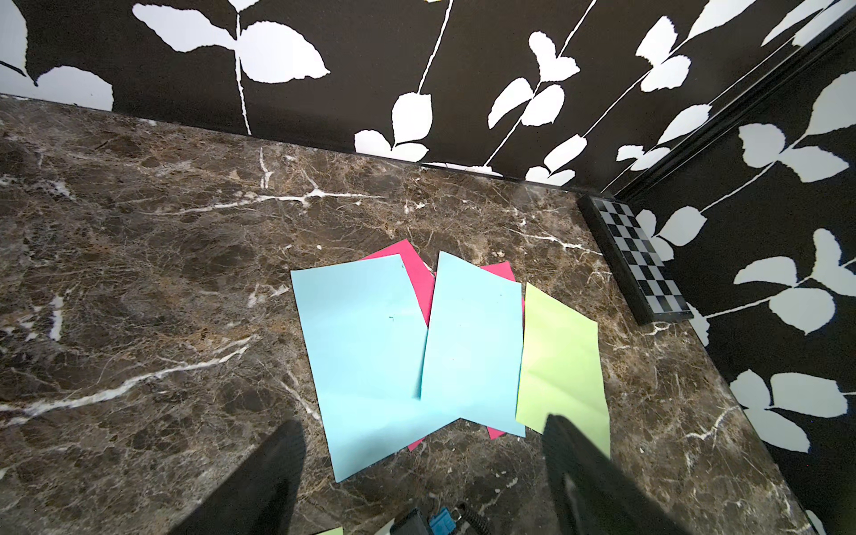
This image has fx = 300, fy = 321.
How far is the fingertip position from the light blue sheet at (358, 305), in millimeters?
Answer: 288 mm
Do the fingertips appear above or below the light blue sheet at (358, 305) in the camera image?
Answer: below
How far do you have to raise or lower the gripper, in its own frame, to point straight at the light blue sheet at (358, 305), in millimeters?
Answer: 128 mm down
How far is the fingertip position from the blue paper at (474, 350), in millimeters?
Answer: 324 mm
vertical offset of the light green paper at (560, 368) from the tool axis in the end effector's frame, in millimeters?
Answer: 250 mm down
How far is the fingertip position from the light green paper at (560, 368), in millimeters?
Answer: 421 mm
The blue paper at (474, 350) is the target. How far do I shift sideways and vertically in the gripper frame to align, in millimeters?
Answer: 72 mm right, 197 mm down
